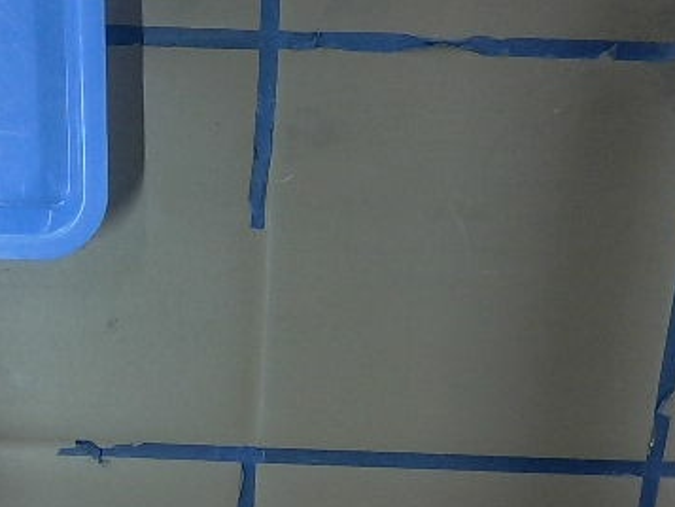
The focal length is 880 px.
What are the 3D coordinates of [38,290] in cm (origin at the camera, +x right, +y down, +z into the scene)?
(-16.8, 2.1, 48.2)

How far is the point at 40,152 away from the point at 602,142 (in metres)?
0.302

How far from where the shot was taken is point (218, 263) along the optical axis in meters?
0.487

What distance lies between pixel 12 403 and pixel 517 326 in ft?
0.965

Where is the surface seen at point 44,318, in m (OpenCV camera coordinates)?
(-0.166, 0.037, 0.486)

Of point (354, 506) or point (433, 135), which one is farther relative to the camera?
point (354, 506)

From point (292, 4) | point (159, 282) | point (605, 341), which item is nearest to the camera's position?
point (292, 4)

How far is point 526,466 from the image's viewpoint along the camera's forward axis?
21.10 inches

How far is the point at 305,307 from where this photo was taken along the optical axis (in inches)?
19.60

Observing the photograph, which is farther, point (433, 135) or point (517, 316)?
point (517, 316)

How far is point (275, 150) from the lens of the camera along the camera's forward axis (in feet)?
1.552

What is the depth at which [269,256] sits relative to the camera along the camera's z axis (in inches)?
19.22

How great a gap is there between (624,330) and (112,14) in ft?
1.090

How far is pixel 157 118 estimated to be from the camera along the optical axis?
46.3cm

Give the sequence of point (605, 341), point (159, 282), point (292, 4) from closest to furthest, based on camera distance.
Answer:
point (292, 4), point (159, 282), point (605, 341)

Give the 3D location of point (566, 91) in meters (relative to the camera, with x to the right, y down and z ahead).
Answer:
(0.120, -0.086, 0.479)

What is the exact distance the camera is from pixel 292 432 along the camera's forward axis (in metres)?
0.517

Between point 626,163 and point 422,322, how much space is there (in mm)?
139

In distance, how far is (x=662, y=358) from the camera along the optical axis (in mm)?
525

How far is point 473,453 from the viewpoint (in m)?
0.531

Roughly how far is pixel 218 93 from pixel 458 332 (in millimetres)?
190

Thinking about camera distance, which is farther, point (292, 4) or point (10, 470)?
point (10, 470)

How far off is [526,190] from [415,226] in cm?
6.3
